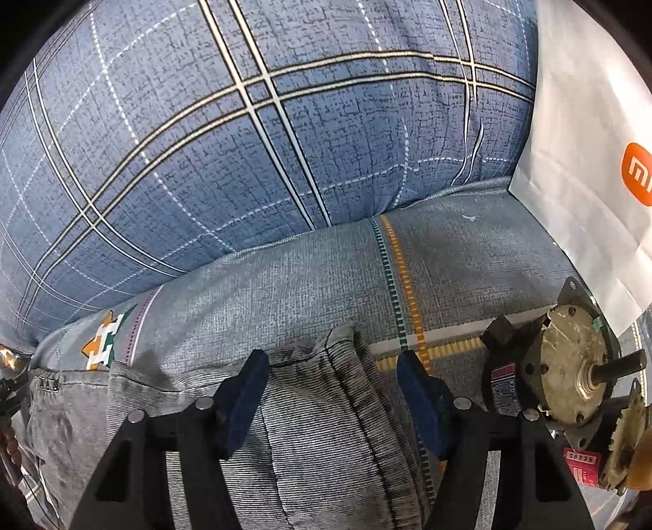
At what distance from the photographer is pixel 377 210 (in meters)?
0.198

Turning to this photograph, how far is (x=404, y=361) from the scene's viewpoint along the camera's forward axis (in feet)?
0.342

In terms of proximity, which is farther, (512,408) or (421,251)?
(421,251)

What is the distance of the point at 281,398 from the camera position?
0.404 feet

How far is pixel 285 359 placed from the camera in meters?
0.139

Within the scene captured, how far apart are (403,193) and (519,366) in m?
0.156

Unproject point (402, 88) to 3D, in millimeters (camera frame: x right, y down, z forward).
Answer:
(46, -124, 119)

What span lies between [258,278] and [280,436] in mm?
113

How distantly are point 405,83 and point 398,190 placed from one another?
8.8 centimetres

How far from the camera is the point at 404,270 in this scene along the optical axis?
6.34 inches

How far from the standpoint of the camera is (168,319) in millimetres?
178

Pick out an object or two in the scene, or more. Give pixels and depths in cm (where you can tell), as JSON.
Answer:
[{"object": "plump blue plaid pillow", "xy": [253, 135], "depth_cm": 13.0}, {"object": "white paper bag", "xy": [587, 143]}, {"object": "worn metal motor", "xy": [571, 367]}]

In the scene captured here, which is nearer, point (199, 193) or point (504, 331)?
point (504, 331)

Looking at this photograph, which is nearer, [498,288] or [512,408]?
[512,408]

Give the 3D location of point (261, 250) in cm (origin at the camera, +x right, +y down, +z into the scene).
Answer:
(-5.7, -2.6, 19.8)

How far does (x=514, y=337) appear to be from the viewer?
0.094 m

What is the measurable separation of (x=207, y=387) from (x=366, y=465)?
0.346 ft

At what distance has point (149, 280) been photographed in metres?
0.203
